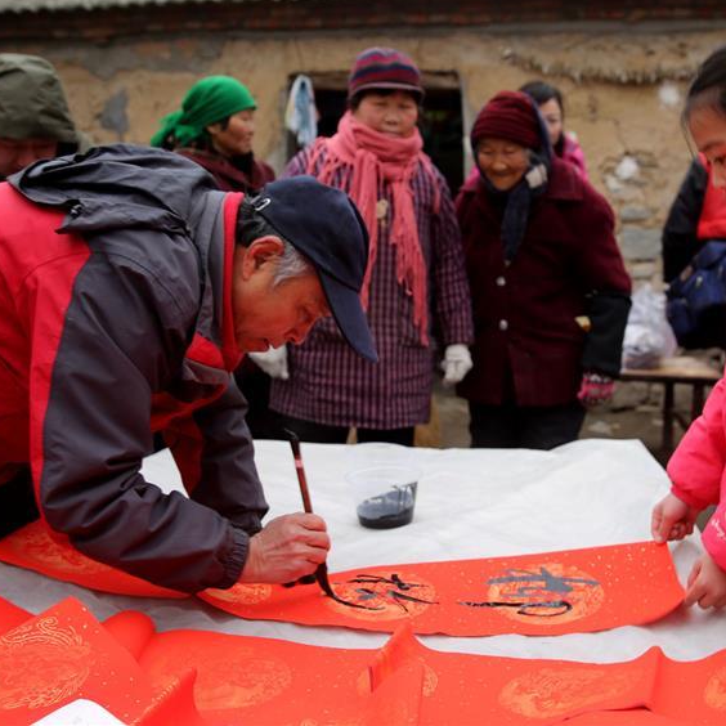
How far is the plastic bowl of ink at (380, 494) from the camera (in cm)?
195.6
